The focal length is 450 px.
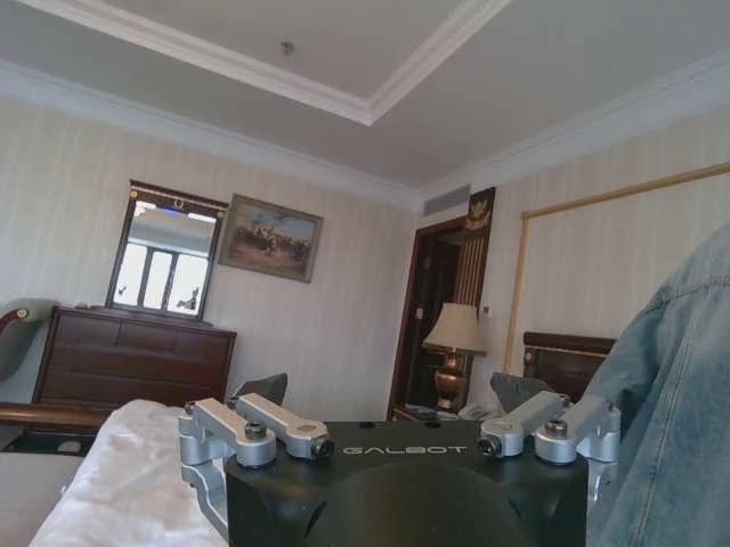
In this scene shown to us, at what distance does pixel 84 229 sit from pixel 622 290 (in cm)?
360.4

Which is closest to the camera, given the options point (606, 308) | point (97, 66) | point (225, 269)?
point (606, 308)

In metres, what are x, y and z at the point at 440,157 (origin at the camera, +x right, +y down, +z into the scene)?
(0.589, -0.993, 3.605)

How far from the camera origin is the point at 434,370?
420.2cm

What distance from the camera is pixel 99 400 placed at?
9.640 feet

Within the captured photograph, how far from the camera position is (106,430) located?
137.6 cm

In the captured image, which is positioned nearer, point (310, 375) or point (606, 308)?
point (606, 308)

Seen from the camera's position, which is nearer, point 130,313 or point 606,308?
point 606,308

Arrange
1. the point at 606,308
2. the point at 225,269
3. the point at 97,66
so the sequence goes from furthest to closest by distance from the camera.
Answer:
1. the point at 225,269
2. the point at 97,66
3. the point at 606,308

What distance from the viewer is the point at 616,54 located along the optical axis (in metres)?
2.085

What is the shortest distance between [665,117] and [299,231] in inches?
107.96

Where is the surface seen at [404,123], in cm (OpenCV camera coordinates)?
(25.7, -110.2, 312.9)

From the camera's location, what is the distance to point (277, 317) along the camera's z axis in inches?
152.18

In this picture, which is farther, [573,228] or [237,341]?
[237,341]

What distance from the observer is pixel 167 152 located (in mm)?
3586

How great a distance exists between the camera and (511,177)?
10.543 ft

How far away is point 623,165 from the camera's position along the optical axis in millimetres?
2373

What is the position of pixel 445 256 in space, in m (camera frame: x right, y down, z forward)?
(0.736, -0.231, 4.257)

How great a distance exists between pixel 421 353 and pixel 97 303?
8.906 ft

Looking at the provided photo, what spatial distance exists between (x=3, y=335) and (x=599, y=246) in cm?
338.6

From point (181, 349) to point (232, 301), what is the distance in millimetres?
684

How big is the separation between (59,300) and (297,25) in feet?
8.438

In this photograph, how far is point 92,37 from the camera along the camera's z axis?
2635 mm
